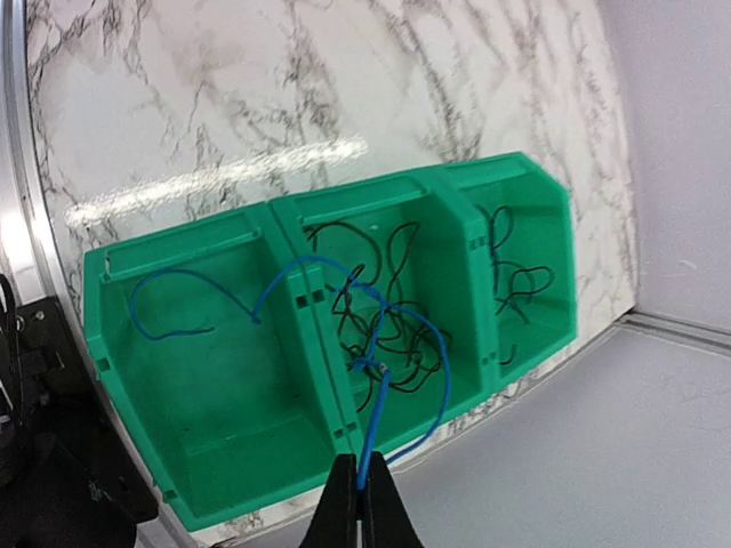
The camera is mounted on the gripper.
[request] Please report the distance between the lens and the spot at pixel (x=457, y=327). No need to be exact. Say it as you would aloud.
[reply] twenty-nine centimetres
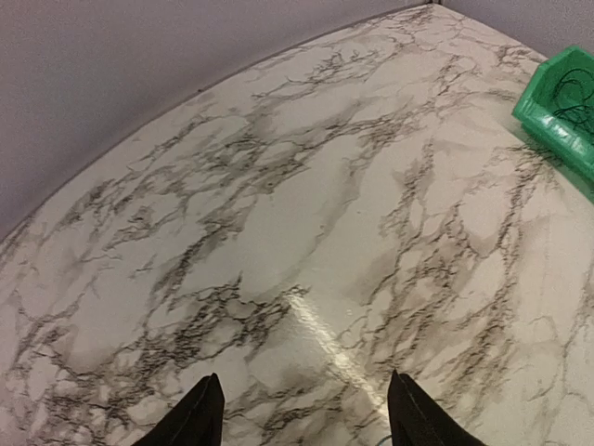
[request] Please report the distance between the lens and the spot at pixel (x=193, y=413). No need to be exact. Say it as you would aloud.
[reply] seven centimetres
